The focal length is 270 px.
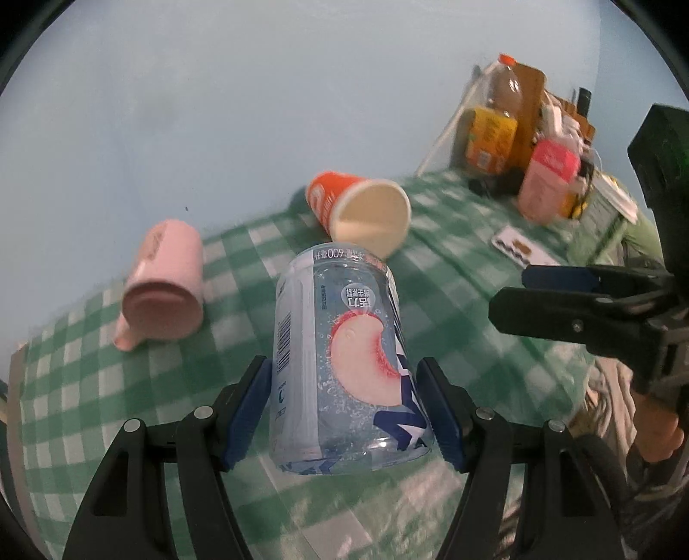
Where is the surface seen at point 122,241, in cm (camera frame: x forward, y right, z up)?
(22.9, -26.0, 5.8)

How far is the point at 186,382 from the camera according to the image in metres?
0.178

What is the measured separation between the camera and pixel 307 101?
0.826ft

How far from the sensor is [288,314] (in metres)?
0.114

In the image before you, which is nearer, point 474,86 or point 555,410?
point 555,410

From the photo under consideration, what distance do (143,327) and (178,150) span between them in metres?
0.182

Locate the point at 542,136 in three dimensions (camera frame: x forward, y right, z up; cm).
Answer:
(34.0, 39.2, 30.0)

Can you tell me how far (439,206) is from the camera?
354 millimetres

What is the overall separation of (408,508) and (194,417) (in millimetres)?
148

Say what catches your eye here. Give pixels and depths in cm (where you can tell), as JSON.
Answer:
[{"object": "pink mug", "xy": [166, 284]}, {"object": "peach label", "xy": [344, 357], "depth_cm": 9.2}, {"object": "green checked tablecloth", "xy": [451, 309], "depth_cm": 23.5}, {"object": "orange paper cup", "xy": [366, 206], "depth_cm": 25.6}]

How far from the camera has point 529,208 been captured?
34.6cm

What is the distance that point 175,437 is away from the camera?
5.7cm

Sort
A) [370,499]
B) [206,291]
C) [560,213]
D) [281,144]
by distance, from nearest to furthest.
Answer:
[370,499], [206,291], [281,144], [560,213]

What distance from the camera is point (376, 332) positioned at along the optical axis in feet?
0.333

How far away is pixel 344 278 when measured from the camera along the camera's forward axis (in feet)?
0.390

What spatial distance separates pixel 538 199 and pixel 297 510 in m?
0.492

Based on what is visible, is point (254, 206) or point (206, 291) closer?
point (206, 291)

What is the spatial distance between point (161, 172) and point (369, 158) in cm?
28.4
